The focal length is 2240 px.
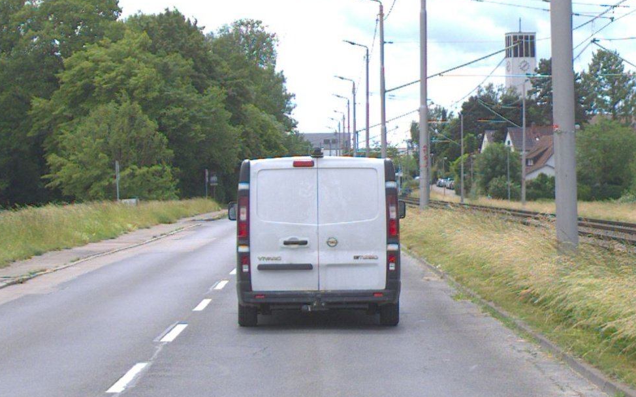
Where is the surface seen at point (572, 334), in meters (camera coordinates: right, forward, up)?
(2.48, 21.79, -1.32)

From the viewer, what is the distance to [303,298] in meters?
24.0

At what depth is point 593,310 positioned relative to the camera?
19.1 m

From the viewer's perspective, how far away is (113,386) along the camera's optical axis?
17.3m

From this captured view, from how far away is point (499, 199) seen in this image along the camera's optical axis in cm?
4146

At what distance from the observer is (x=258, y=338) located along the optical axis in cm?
2310

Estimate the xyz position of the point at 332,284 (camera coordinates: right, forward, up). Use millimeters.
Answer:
(161, 24130, -923)

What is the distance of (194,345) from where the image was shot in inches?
871

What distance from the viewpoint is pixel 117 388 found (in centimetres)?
1735

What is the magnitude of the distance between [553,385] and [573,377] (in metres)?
0.82

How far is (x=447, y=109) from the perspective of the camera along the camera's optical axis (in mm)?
56203

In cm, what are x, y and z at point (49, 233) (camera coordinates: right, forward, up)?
(-662, 5529, -86)

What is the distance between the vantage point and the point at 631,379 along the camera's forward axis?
17231 millimetres
